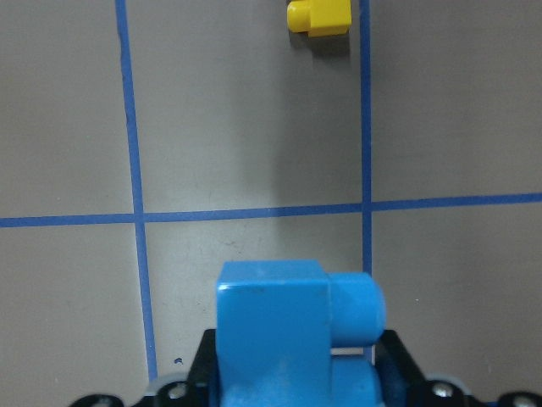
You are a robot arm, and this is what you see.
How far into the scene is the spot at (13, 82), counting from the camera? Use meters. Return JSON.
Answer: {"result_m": 0.393}
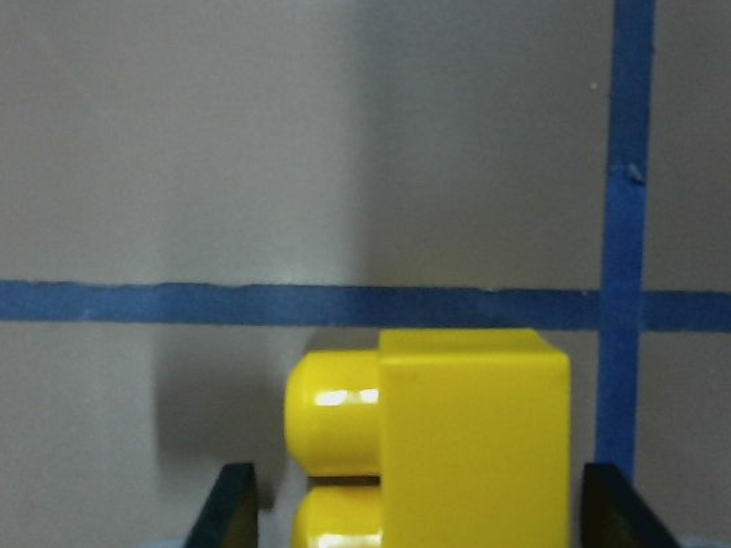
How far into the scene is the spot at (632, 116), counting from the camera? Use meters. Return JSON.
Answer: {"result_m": 0.150}
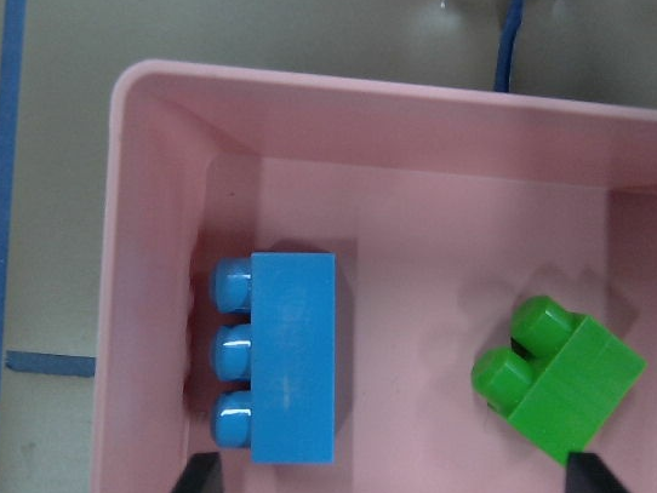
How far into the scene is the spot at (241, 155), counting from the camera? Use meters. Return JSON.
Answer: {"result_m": 0.292}
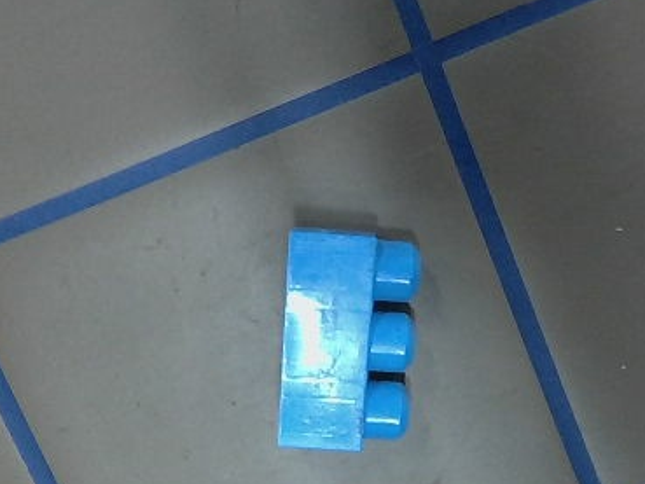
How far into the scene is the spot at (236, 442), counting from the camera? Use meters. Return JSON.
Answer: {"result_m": 0.384}
